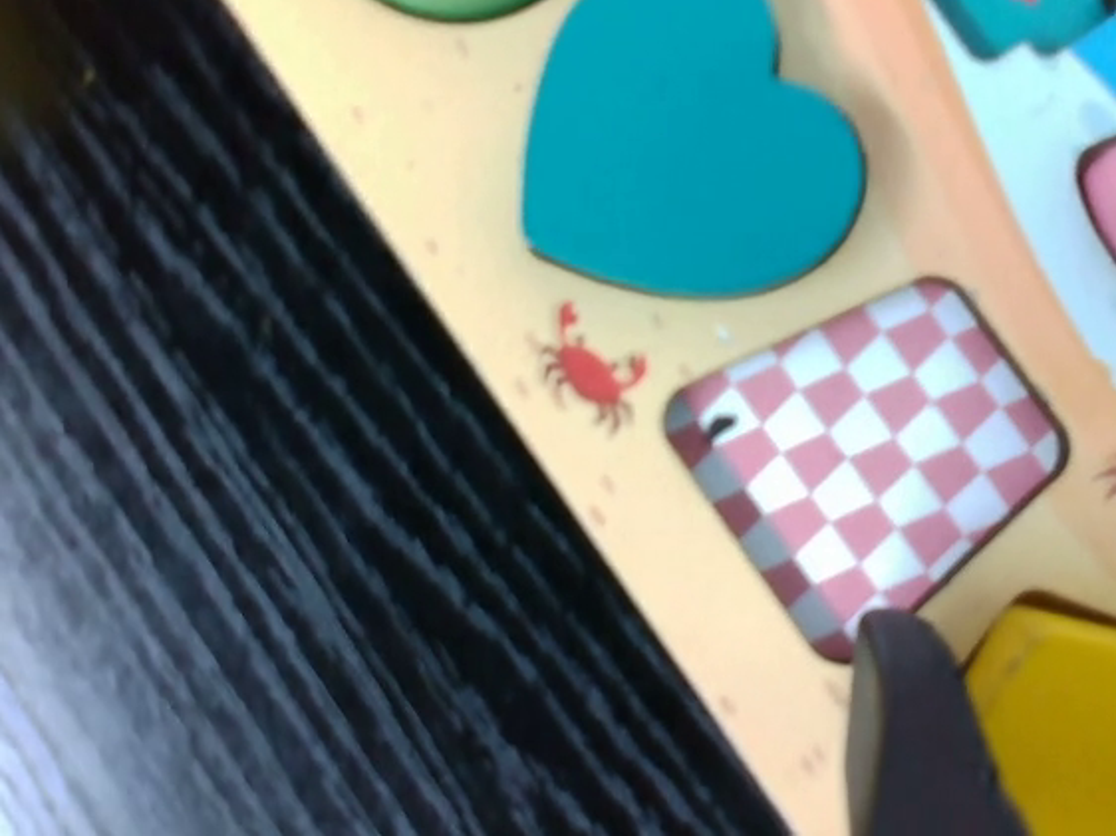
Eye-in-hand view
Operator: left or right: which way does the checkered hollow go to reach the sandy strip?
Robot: Left
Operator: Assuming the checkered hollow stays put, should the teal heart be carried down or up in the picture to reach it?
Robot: Down
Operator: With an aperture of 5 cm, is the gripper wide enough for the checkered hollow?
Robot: Yes
